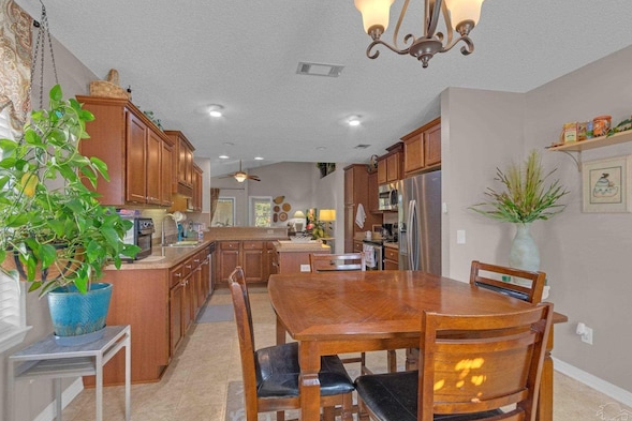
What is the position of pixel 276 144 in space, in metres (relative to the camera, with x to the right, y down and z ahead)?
(-0.63, -1.05, 4.96)

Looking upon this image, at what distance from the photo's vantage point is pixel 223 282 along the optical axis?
17.5ft

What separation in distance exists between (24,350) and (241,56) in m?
2.17

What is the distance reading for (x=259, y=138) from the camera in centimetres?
463

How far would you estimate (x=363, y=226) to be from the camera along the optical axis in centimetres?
644

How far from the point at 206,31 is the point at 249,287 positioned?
4.37m

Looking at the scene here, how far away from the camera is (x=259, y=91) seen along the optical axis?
291 centimetres

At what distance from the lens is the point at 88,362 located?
1.65 metres

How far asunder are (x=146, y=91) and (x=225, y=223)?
8.33 metres

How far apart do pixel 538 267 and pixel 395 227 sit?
2939 mm

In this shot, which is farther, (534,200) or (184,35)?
(534,200)

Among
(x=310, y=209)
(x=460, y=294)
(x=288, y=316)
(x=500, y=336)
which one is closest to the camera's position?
(x=500, y=336)

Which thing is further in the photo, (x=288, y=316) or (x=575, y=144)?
(x=575, y=144)

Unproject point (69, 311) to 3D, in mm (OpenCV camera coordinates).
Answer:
(-1242, 507, 1569)

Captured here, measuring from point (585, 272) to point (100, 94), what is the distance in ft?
12.7

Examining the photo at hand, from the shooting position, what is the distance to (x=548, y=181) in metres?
2.71

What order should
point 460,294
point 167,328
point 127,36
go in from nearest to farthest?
point 460,294 < point 127,36 < point 167,328

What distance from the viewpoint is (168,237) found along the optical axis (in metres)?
4.65

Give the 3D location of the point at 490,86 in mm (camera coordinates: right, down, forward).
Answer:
(1554, -1107, 2809)

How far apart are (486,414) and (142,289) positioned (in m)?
2.28

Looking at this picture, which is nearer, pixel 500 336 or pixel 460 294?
pixel 500 336

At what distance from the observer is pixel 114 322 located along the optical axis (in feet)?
7.66

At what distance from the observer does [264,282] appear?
5.44 meters
